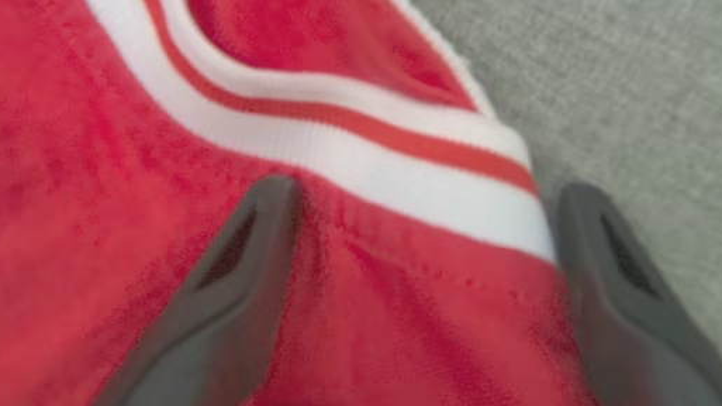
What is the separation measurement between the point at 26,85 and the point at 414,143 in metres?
0.07

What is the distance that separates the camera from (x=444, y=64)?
0.10m

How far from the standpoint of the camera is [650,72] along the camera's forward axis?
9.4 cm

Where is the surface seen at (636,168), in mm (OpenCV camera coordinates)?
(38, -5, 92)

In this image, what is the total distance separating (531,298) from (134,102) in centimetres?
6.9

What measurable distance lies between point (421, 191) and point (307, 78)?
0.02 metres

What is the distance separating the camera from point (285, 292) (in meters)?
0.09

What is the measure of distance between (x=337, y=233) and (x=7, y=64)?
2.61 inches

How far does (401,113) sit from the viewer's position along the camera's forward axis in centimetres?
9.7

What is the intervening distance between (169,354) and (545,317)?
0.05 meters

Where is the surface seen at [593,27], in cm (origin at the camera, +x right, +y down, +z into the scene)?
(3.4, -2.6, 9.7)

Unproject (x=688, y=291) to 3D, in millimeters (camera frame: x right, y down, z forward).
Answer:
(43, 12, 87)

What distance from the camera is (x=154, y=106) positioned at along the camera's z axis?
0.11m

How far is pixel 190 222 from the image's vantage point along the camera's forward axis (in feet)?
0.35

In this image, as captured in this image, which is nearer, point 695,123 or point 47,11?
point 695,123

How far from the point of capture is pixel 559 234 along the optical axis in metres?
0.09

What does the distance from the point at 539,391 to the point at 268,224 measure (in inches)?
1.65

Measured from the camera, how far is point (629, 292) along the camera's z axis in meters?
0.08

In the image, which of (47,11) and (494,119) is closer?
(494,119)

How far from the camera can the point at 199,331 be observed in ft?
0.27

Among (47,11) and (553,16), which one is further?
(47,11)
